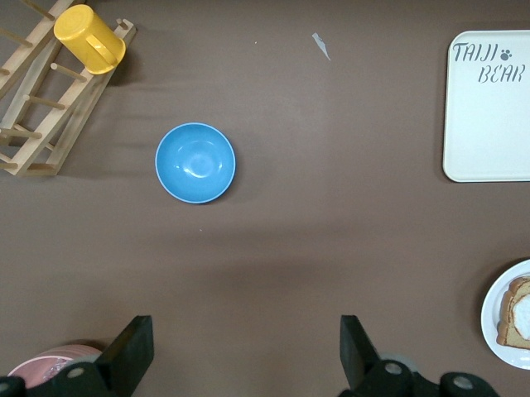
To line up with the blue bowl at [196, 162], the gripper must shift left.
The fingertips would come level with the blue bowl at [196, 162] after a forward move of 16.5in.
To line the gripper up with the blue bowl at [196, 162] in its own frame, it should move 4.6in left and 3.8in up.
